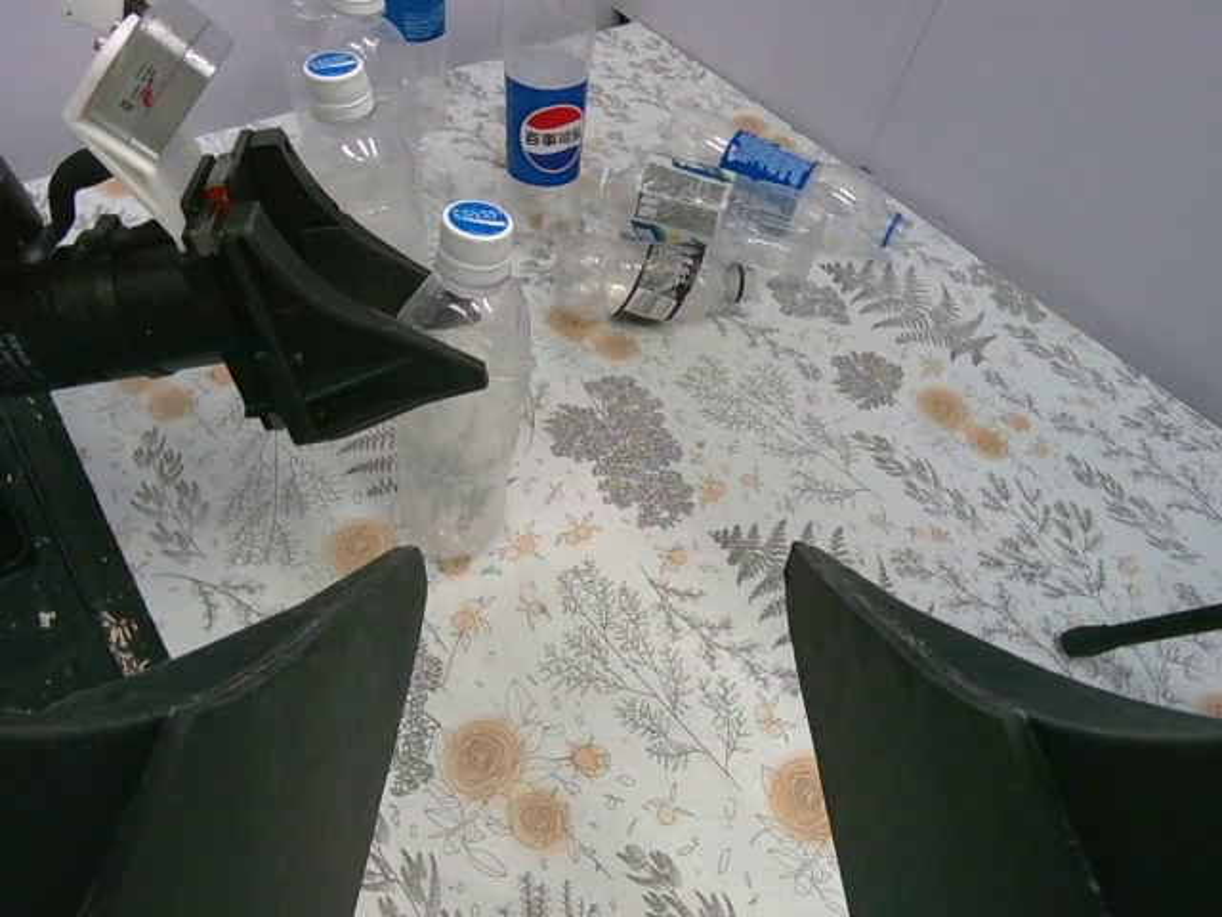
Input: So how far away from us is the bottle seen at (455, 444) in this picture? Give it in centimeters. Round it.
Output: 36 cm
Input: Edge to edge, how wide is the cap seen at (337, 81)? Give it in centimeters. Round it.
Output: 3 cm
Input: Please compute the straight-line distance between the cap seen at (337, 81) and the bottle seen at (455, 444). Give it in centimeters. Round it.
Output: 19 cm
